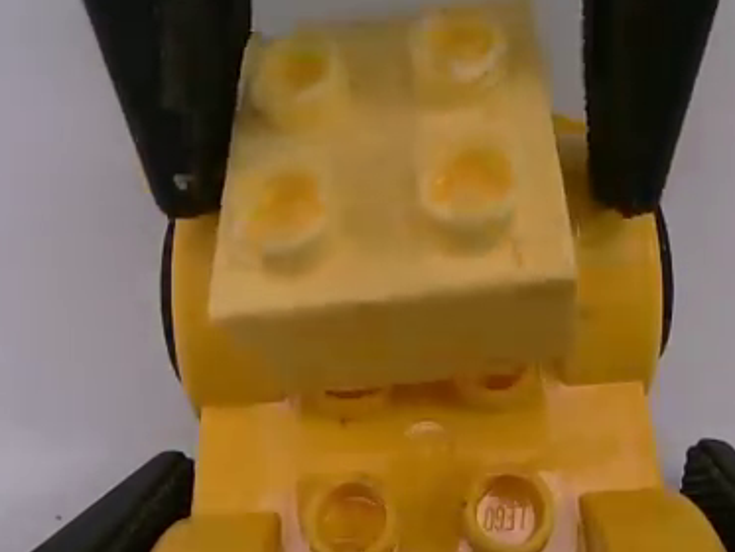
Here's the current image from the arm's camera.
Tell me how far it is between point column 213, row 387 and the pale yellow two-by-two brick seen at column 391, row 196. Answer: In the real scene, point column 213, row 387 and the pale yellow two-by-two brick seen at column 391, row 196 are separated by 0.035 metres, point to point.
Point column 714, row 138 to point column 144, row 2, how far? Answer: From point column 714, row 138 to point column 144, row 2 it is 0.100 metres.
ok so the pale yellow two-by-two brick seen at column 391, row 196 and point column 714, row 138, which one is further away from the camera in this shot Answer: Ranking the pale yellow two-by-two brick seen at column 391, row 196 and point column 714, row 138 by depth, the farther comes out as point column 714, row 138.
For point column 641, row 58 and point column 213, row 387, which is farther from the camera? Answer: Of point column 641, row 58 and point column 213, row 387, the more distant from the viewpoint is point column 213, row 387.
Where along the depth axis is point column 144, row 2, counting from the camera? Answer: The camera is separated from point column 144, row 2 by 0.065 metres.
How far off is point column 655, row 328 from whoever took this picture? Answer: The distance between the lens and point column 655, row 328 is 0.088 metres.
